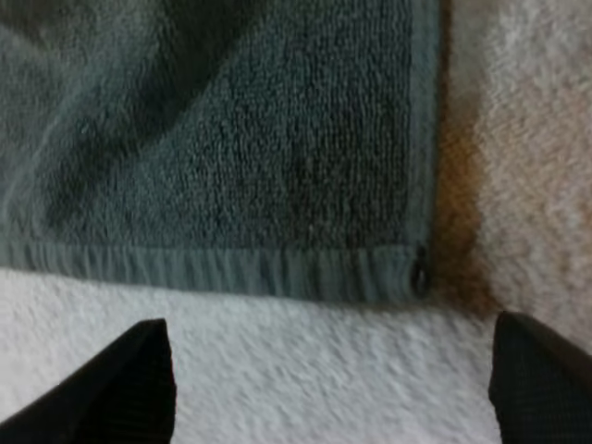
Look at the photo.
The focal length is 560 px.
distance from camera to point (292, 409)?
5.9in
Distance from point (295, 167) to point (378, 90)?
1.1in
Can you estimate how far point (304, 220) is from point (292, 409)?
2.0in
